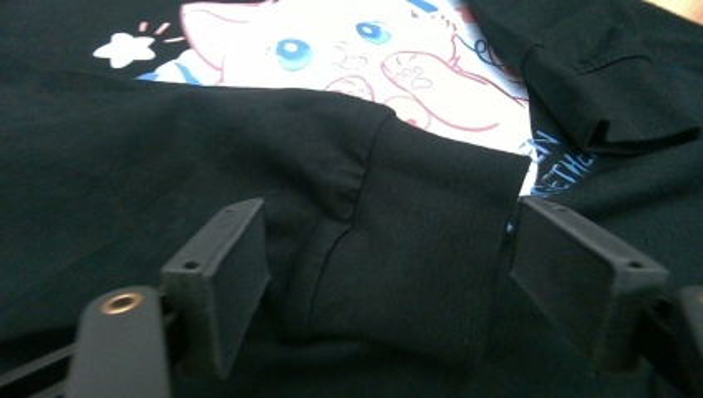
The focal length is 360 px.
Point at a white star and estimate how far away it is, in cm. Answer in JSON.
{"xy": [125, 50], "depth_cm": 17.5}
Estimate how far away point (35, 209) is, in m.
0.108
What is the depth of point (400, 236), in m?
0.113
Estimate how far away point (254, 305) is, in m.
0.084
